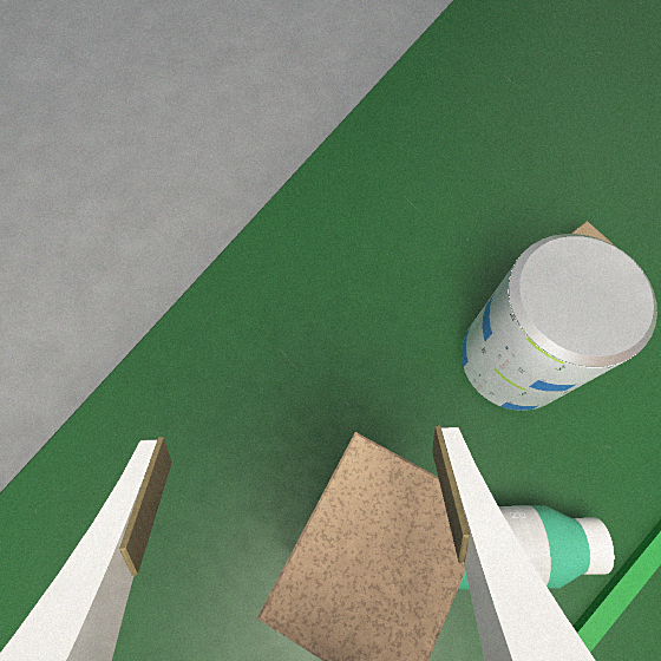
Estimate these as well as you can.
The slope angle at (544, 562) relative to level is 19°.
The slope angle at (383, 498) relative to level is 0°.
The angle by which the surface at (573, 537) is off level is 30°.
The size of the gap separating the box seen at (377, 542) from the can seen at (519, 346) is 0.093 m.
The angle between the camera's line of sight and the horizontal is 69°.
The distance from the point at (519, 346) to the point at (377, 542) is 0.152 m.
